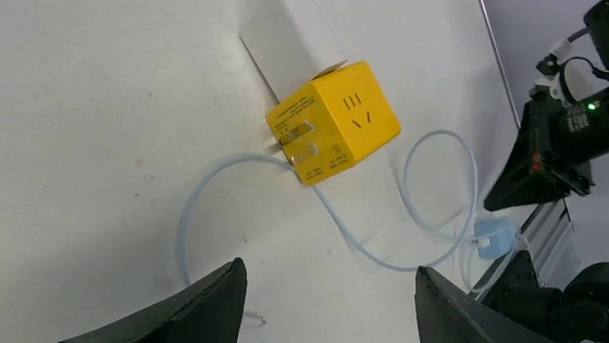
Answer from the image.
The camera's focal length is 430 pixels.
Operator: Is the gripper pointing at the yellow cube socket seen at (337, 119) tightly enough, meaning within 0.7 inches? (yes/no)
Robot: no
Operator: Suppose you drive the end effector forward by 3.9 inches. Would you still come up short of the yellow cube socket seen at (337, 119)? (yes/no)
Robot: yes
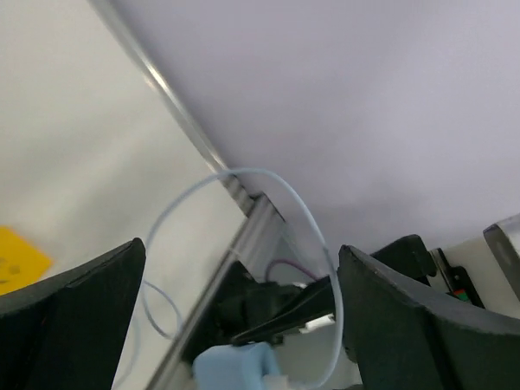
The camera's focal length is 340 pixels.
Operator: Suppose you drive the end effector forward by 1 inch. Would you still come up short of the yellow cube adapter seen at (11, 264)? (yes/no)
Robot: yes
